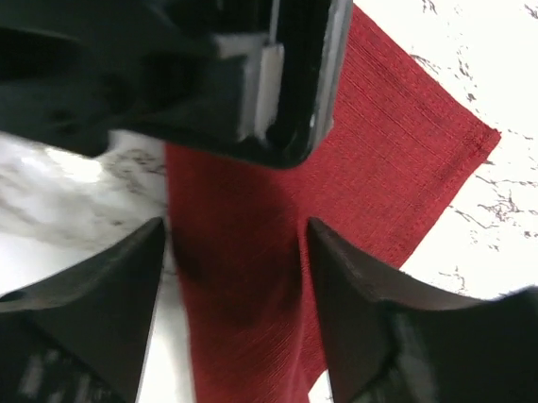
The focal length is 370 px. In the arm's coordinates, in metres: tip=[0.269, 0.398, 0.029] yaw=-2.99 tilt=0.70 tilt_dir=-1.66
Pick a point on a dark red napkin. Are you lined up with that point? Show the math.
Dark red napkin: pixel (403, 145)
Where the gripper would land, going straight down: (234, 227)
Gap right in the picture ≈ 0.080 m
Gap up in the picture ≈ 0.029 m
Picture right, in the arm's axes = (cos(yaw), sin(yaw)) = (cos(-2.99), sin(-2.99)) = (-0.989, -0.151)
Picture up, in the arm's axes = (-sin(yaw), cos(yaw)) = (0.151, -0.989)
Move = gap right * picture right + gap up * picture up = 0.080 * (-0.989, -0.151) + 0.029 * (0.151, -0.989) = (-0.075, -0.041) m
New position = tip + move = (0.269, 0.398) + (-0.075, -0.041) = (0.194, 0.357) m
Length of the move = sqrt((-0.075)^2 + (-0.041)^2) = 0.085 m
Lined up (within 0.02 m)? 0.085 >= 0.02, so no
